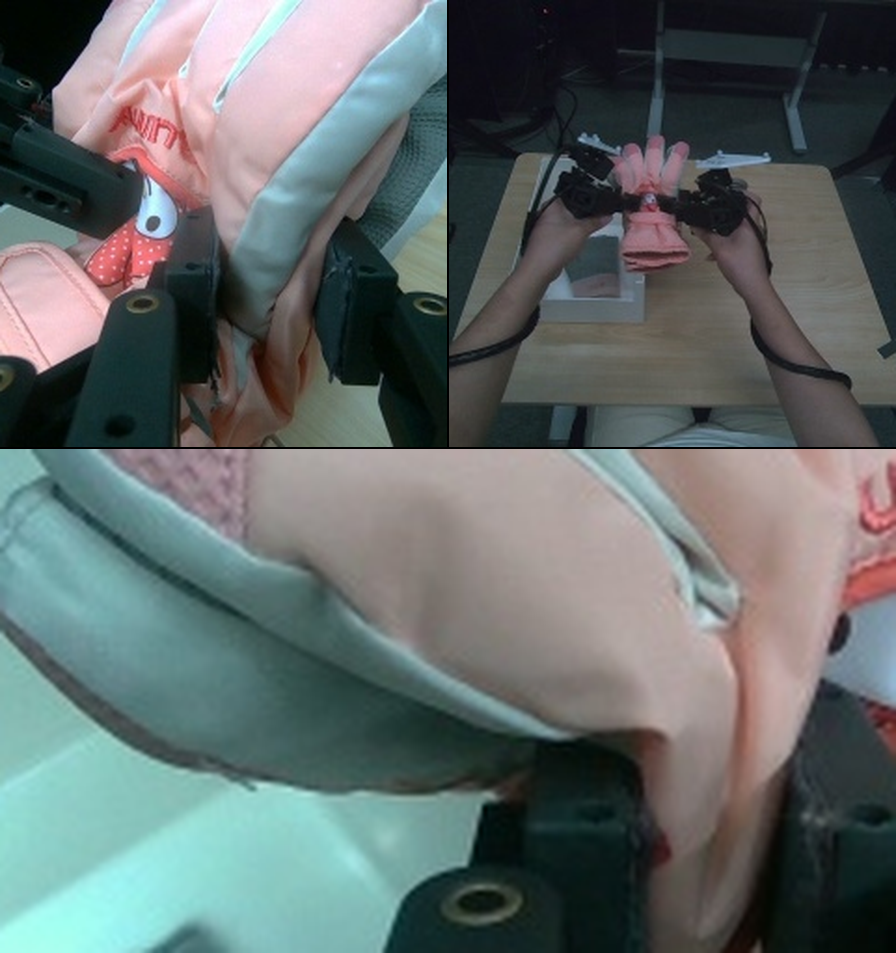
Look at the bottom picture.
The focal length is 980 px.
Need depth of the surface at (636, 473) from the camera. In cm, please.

roughly 7.6cm

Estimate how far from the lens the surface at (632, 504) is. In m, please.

roughly 0.075m

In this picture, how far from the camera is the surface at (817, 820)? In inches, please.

roughly 2.7in

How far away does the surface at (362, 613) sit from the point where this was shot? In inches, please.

roughly 2.8in

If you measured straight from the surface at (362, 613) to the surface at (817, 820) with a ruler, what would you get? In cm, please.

roughly 3.6cm

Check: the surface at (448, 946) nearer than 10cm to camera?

yep

